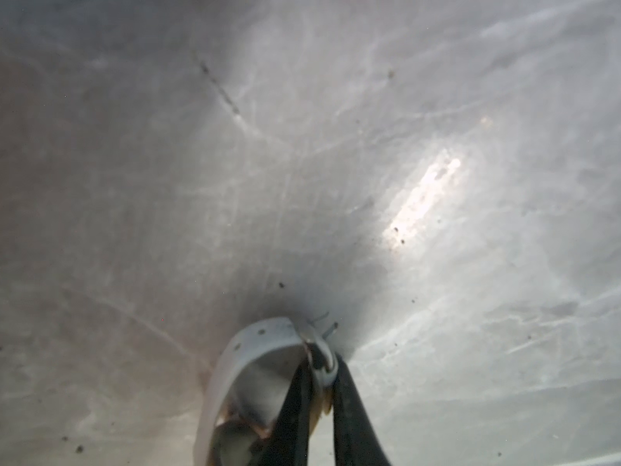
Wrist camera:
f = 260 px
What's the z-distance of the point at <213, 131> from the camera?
2.7 in, roughly.
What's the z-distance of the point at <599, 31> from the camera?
2.2 in, roughly.
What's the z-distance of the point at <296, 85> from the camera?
2.5 in, roughly.
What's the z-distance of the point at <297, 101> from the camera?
2.5 in, roughly.
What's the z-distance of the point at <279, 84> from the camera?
2.5 in, roughly.
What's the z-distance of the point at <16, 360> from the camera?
3.8 in, roughly.
